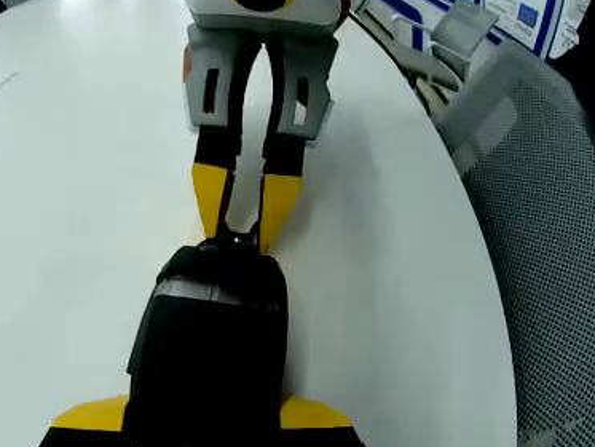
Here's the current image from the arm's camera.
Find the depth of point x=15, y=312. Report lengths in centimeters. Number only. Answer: 14.7
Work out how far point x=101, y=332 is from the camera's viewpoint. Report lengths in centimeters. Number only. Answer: 15.8
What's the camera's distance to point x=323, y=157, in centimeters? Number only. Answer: 29.8
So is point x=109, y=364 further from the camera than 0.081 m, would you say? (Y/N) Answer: Y
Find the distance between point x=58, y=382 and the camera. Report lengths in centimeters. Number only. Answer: 13.2
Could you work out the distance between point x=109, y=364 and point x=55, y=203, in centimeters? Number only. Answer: 13.9
